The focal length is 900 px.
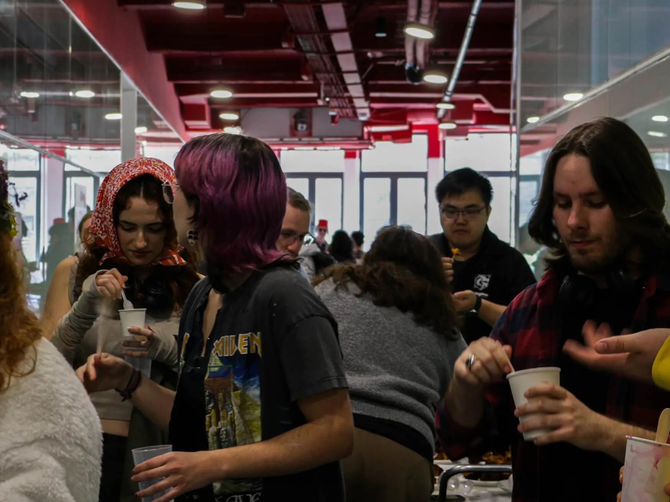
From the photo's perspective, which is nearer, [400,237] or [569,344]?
[569,344]

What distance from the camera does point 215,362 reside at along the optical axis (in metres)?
1.82

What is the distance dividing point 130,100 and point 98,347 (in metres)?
9.05

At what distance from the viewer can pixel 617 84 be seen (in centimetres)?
420

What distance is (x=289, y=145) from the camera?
67.6ft

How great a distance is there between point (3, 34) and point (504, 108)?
45.0ft

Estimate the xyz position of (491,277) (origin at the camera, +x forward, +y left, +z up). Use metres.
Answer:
(4.21, -0.72, -0.12)

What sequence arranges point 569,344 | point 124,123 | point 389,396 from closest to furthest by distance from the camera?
point 569,344
point 389,396
point 124,123

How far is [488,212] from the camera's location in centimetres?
438

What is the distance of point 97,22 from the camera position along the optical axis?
28.8 ft

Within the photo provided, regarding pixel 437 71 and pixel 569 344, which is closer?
pixel 569 344

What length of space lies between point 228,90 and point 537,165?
10292mm

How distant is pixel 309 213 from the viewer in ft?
15.5

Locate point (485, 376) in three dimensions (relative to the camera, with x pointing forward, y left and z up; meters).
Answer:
(1.76, -0.29, -0.24)

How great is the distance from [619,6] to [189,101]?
14162mm

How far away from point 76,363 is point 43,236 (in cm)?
400

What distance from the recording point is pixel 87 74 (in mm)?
7975

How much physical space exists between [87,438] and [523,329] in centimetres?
97

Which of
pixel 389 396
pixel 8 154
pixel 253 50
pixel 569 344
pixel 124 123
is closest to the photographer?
pixel 569 344

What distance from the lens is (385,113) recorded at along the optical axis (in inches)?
799

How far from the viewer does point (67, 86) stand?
7165mm

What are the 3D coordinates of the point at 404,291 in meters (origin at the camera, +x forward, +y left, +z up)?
(2.95, -0.22, -0.13)

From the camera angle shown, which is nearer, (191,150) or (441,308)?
(191,150)
